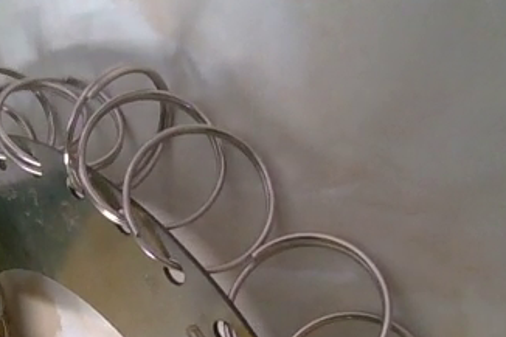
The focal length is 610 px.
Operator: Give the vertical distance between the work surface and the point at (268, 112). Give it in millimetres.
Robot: About 0 mm
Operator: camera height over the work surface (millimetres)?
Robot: About 70 mm
